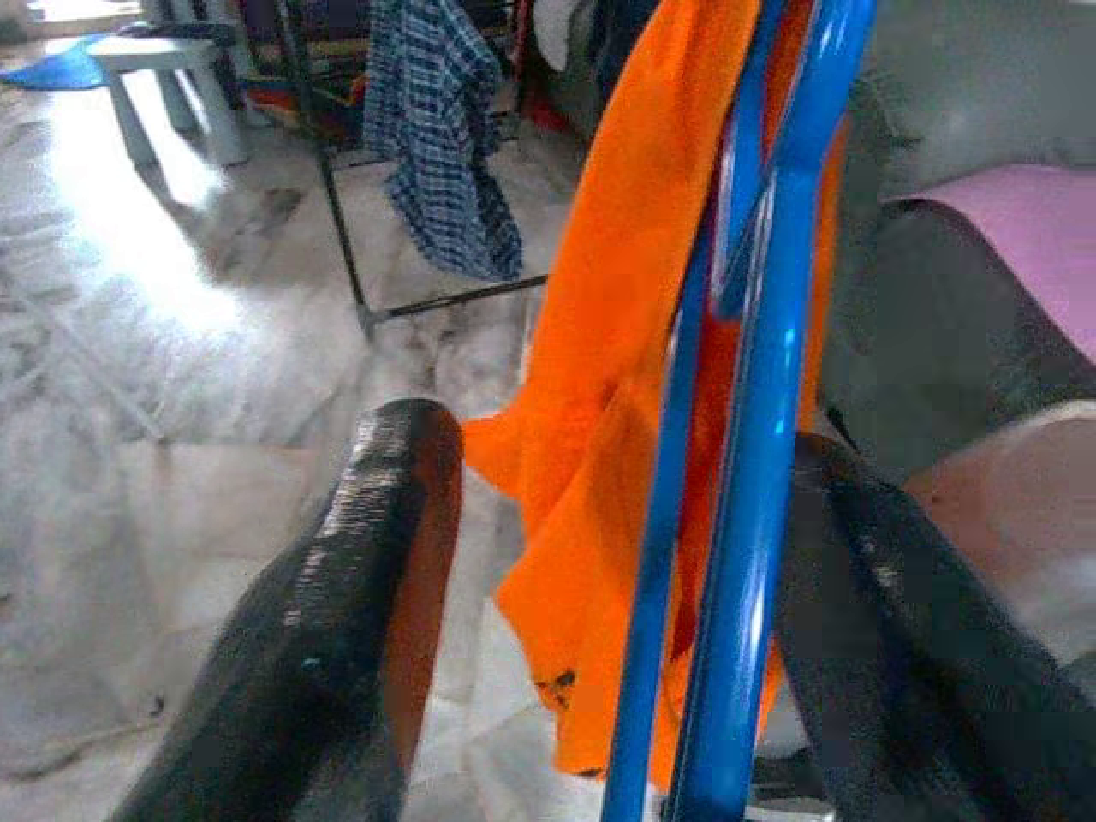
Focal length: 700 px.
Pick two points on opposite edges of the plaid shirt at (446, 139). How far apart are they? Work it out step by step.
Actual size ≈ 14.9 cm
Edge pixels: (371, 148), (497, 134)
Size in the image = √((497 − 371)² + (148 − 134)²) = 127 px
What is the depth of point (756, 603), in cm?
7.2
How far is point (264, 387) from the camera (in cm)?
122.9
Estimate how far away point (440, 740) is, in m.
0.82
